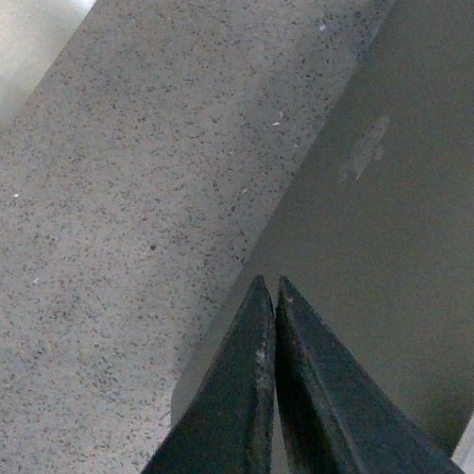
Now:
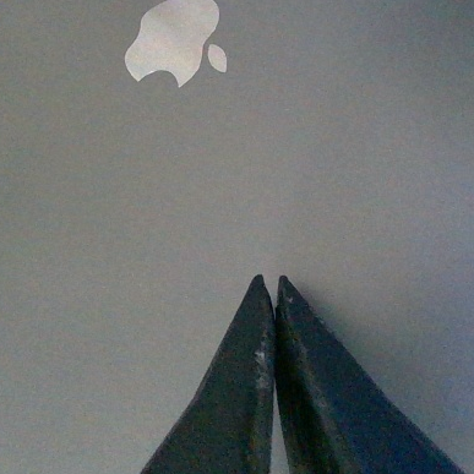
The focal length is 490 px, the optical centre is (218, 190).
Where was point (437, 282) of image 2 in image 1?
out of view
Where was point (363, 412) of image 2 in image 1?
on the gripper
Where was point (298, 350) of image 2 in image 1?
on the gripper
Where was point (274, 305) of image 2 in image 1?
on the gripper
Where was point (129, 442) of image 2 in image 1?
out of view
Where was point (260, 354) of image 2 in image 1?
on the gripper
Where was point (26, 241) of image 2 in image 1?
hidden
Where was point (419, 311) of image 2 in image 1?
out of view
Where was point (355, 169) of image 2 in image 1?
out of view
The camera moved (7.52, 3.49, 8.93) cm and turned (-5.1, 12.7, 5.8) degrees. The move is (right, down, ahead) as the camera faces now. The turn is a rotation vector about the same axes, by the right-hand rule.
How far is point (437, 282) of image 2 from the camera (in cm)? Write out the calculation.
Match in image 1: out of view, so can't triangulate
Depth by eye ≈ 9.5 cm
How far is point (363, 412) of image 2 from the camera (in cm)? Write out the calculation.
Match in image 1: it moves with the camera, so can't triangulate
Depth by eye ≈ 6.4 cm
